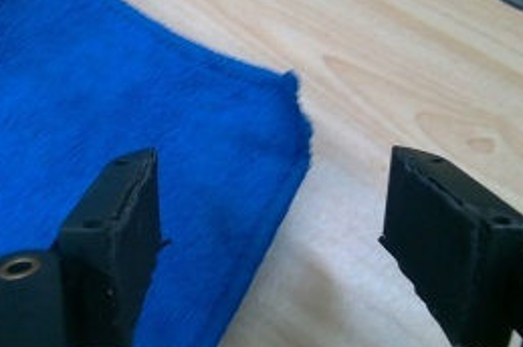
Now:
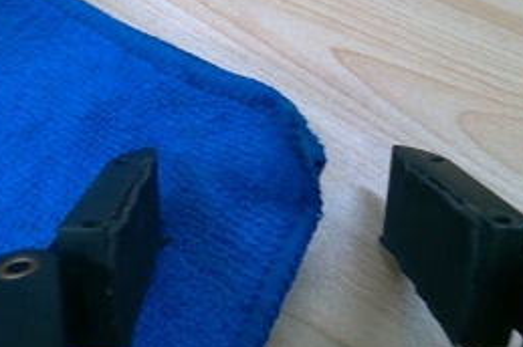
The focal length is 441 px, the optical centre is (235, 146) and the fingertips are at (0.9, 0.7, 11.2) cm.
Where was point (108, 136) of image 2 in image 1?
[139, 111]
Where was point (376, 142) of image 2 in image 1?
[353, 129]
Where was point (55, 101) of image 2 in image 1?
[98, 79]
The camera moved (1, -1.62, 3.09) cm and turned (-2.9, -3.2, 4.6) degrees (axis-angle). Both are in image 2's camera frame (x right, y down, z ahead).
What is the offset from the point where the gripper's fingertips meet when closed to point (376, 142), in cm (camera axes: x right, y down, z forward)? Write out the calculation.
Match in image 1: (353, 129)
Lens distortion: small
With the camera's turn undone = (353, 129) rotated by (2.9, 3.2, -4.6) degrees = (378, 96)
Shift in y = 96 - 142 = -46 px
Pixels from centre = 96 - 146 = -50 px
Depth = (focal length * move down - pixels from centre * move ahead) / shift = (441 * (-1.62) - (-50) * 3.09) / (-46) = (-714.42 - (-154.5)) / (-46) = -559.92 / (-46) = 12.2 cm
Right of the camera = (x - centre x) * depth / focal length = (376 - 235) * 12.2 / 441 = 3.9 cm
Down from the camera = (y - centre y) * depth / focal length = (142 - 146) * 12.2 / 441 = -0.1 cm
From the fingertips = (right, down, depth) - fingertips = (3.9, -0.1, 12.2) - (0.9, 0.7, 11.2) = (3.0, -0.8, 1.0) cm
Would the fingertips close on that exact spot? maybe
